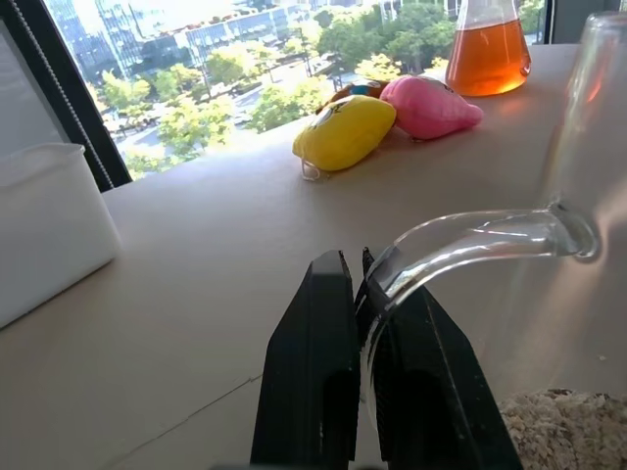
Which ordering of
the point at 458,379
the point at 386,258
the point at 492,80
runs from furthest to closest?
the point at 492,80
the point at 386,258
the point at 458,379

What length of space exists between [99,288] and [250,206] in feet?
0.506

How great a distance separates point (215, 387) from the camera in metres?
0.207

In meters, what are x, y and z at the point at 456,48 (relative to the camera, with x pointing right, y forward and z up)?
(0.183, 0.499, 0.243)

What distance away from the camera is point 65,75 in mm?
624

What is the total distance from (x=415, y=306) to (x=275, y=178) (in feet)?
1.250

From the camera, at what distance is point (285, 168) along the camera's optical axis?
457 millimetres

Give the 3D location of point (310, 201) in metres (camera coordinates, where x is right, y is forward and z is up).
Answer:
(-0.004, 0.371, 0.033)

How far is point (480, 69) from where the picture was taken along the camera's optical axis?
483mm

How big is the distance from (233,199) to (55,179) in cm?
16.5

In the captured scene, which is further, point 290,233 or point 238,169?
point 238,169

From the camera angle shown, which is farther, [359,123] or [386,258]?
[359,123]

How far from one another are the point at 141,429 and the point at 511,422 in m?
0.170

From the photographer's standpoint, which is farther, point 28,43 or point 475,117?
point 28,43

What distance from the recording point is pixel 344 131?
0.391 meters

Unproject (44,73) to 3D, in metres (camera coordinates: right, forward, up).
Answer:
(-0.428, 0.610, 0.258)

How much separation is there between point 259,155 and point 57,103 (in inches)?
14.88

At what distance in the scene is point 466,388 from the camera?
6.0 centimetres

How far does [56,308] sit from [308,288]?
322 mm

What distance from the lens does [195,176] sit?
52.0 centimetres

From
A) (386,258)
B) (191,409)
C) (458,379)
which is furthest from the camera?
(191,409)

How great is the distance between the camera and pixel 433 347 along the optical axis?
0.215 feet

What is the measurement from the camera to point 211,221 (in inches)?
15.09
